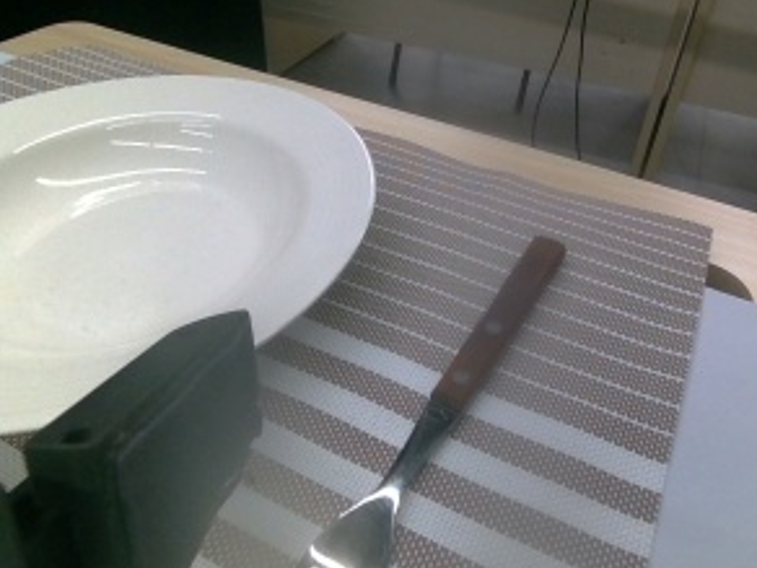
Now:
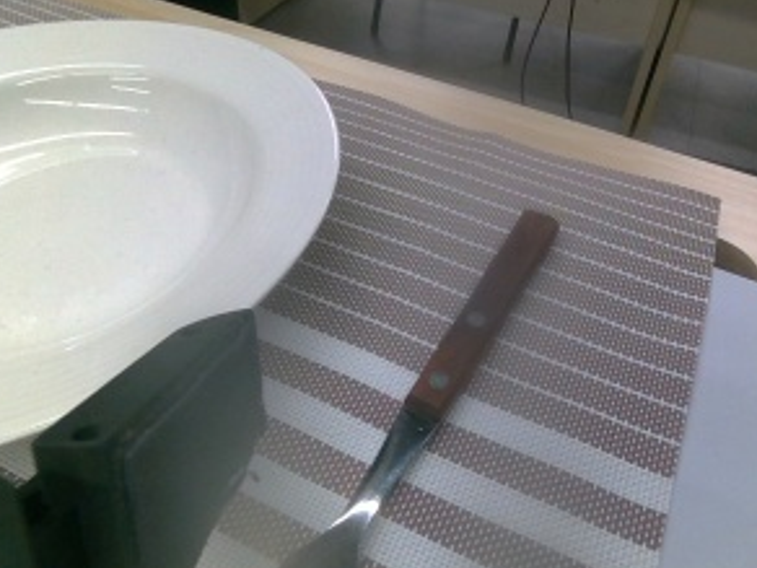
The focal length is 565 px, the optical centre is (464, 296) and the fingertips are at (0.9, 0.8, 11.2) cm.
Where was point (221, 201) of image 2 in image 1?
[271, 228]
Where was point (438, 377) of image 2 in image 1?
[459, 376]
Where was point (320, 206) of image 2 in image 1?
[357, 232]
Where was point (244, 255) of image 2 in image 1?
[296, 270]
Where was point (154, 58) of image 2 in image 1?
[216, 107]
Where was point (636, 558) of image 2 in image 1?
[634, 530]
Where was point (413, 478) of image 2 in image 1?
[438, 460]
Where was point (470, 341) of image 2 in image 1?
[487, 346]
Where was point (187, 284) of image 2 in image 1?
[242, 296]
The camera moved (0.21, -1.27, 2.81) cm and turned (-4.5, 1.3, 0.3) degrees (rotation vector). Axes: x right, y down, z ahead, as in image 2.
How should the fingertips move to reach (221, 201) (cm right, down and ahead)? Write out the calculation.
In image 1: (271, 228)
Lens distortion: small
Without the rotation = (271, 228) rotated by (4.5, -1.3, -0.3) degrees = (254, 183)
Disparity in x = 254 - 221 = 33 px
Pixels from centre = 254 - 464 = -210 px
Depth = (focal length * move right - pixels from centre * move ahead) / disparity = (565 * 0.21 - (-210) * 2.81) / 33 = (118.65 - (-590.1)) / 33 = 708.75 / 33 = 21.5 cm
Right of the camera = (x - centre x) * depth / focal length = (221 - 464) * 21.5 / 565 = -9.2 cm
Down from the camera = (y - centre y) * depth / focal length = (201 - 296) * 21.5 / 565 = -3.6 cm
From the fingertips = (right, down, depth) - fingertips = (-9.2, -3.6, 21.5) - (0.9, 0.8, 11.2) = (-10.1, -4.4, 10.3) cm
Between the fingers? no
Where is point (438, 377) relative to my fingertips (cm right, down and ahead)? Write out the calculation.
In image 1: (459, 376)
Lens distortion: small
Without the rotation = (459, 376) rotated by (4.5, -1.3, -0.3) degrees = (447, 331)
Disparity in y = 331 - 377 = -46 px
Pixels from centre = 331 - 296 = 35 px
Depth = (focal length * move down - pixels from centre * move ahead) / disparity = (565 * (-1.27) - 35 * 2.81) / (-46) = (-717.55 - 98.35) / (-46) = -815.9 / (-46) = 17.7 cm
Right of the camera = (x - centre x) * depth / focal length = (438 - 464) * 17.7 / 565 = -0.8 cm
Down from the camera = (y - centre y) * depth / focal length = (377 - 296) * 17.7 / 565 = 2.5 cm
From the fingertips = (right, down, depth) - fingertips = (-0.8, 2.5, 17.7) - (0.9, 0.8, 11.2) = (-1.7, 1.7, 6.5) cm
Between the fingers? no
